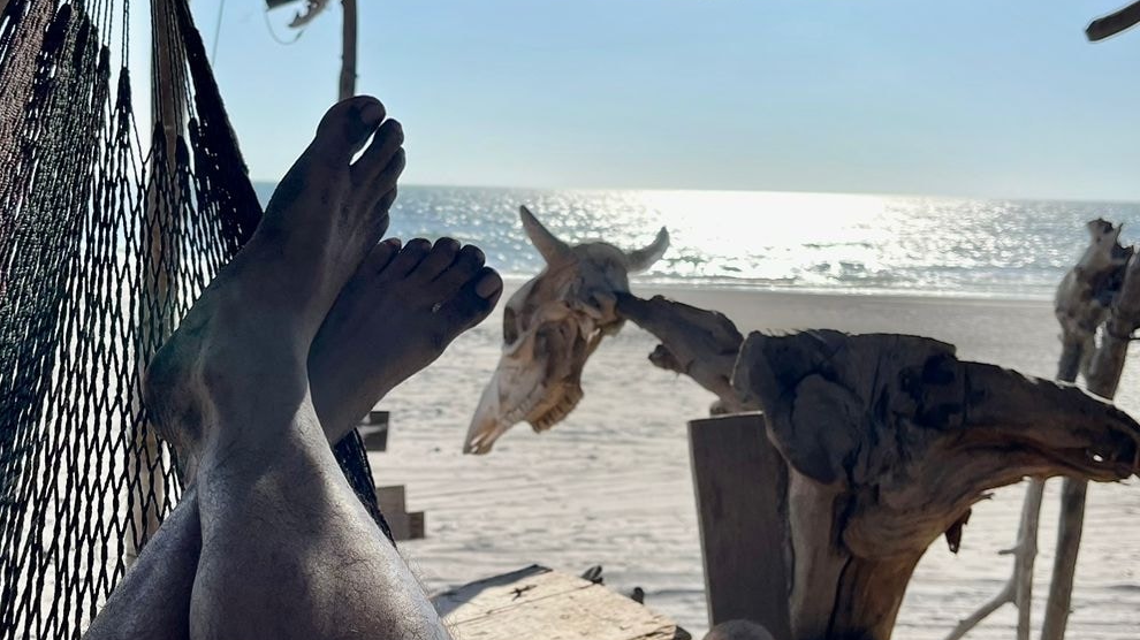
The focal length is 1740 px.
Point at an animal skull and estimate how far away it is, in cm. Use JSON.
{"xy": [555, 330], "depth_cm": 305.6}
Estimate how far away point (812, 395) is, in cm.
235.2
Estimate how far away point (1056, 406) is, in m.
2.334
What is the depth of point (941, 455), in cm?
235.6
